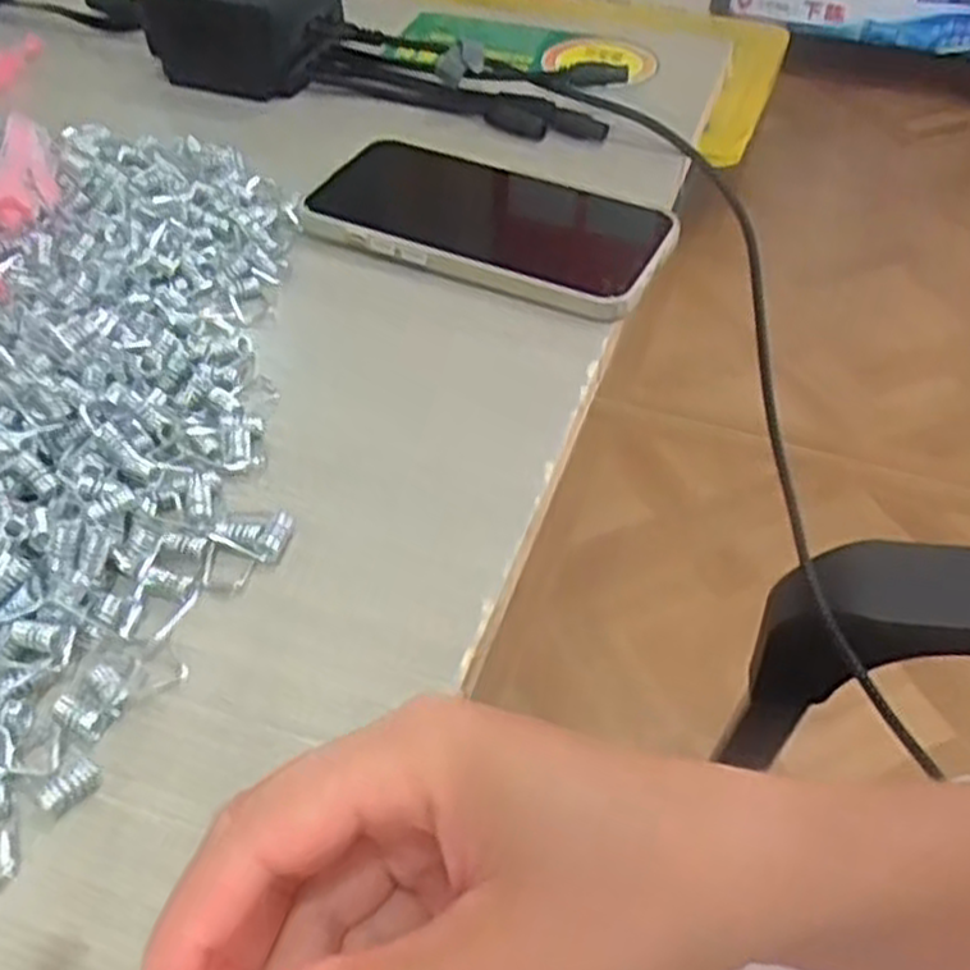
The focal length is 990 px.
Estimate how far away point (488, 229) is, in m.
0.41
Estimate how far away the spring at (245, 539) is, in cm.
29.4
